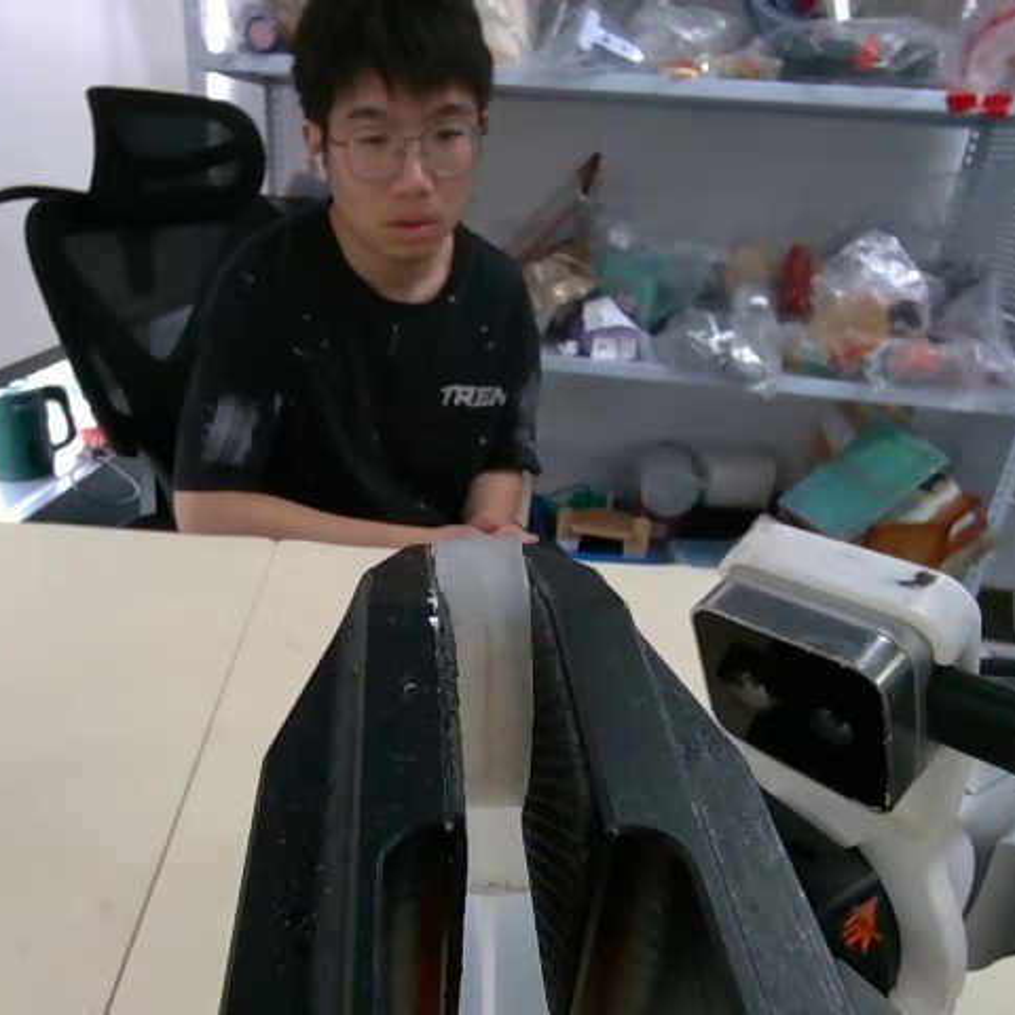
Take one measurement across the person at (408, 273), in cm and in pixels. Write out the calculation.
Actual size ≈ 34.8 cm
Opposite edges: (223, 273), (521, 273)
Size in pixels = 521 - 223 = 298 px
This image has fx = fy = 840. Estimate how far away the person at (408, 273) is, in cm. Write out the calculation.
Distance = focal length × actual size / size in pixels = 840 × 34.8 / 298 = 98.1 cm
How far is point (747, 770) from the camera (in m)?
0.067
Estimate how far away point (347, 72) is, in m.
0.756
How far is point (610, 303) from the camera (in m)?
1.469
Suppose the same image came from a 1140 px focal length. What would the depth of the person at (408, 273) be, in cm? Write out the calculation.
Distance = focal length × actual size / size in pixels = 1140 × 34.8 / 298 = 133.1 cm
